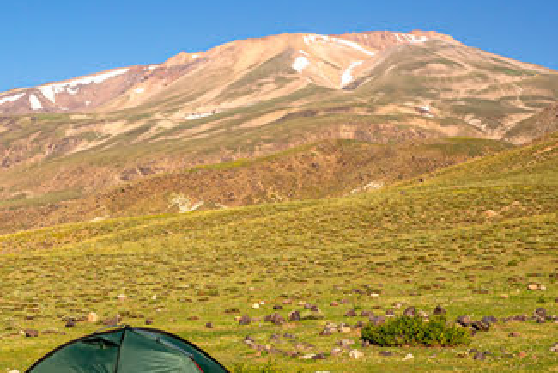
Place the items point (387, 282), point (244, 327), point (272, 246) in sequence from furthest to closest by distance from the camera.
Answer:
point (272, 246) → point (387, 282) → point (244, 327)

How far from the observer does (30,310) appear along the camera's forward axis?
1515 inches

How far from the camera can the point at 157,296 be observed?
4193 cm

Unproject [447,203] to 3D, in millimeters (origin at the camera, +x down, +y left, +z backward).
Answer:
(1826, -16241, -73401)

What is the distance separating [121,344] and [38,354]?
49.7 feet

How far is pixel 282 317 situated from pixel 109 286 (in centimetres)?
1828

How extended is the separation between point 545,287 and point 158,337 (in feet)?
90.3

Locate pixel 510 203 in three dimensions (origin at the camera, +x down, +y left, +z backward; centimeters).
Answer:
(172, -2118, -7032)

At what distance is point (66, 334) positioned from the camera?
30941 mm

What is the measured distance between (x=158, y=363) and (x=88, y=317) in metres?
23.2

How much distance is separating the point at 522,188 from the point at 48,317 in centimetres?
5376

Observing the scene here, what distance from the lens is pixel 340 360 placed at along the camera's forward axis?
25.3 m

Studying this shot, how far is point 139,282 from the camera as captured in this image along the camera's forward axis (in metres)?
47.8

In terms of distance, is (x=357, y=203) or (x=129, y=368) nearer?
(x=129, y=368)

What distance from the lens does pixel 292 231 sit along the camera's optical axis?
6979 cm

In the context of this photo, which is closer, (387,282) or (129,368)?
(129,368)

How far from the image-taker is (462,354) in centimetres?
2506

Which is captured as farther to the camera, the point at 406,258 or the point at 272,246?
the point at 272,246

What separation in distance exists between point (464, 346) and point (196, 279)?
2552cm

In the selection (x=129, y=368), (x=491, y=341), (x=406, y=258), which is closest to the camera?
(x=129, y=368)

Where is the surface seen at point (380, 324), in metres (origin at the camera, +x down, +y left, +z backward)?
(5.64, -3.88, -28.97)

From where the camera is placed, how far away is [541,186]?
74759 millimetres

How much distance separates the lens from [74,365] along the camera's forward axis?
530 inches
